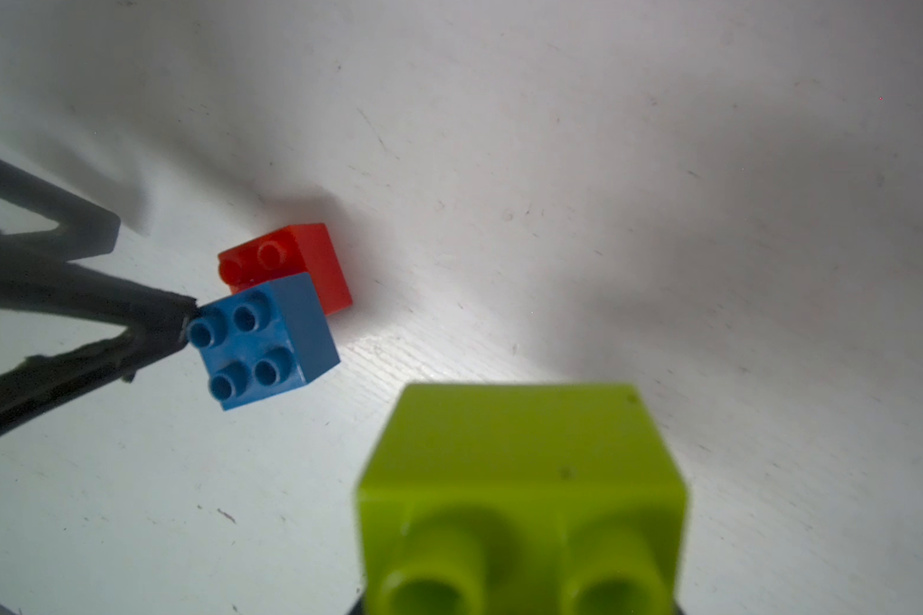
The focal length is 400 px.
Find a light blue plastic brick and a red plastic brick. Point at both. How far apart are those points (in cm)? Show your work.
Light blue plastic brick: at (260, 336), depth: about 12.2 cm
Red plastic brick: at (295, 250), depth: about 13.3 cm
Offset in the image plane: about 2.6 cm
Depth offset = 13.3 - 12.2 = 1.1 cm
Straight-line distance = sqrt(offset in the image plane^2 + depth offset^2) = sqrt(2.6^2 + 1.1^2) = 2.8 cm
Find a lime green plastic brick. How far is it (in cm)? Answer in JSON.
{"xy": [468, 510], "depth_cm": 5.1}
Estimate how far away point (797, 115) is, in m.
0.127
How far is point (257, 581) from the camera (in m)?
0.179
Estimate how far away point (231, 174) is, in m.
0.149
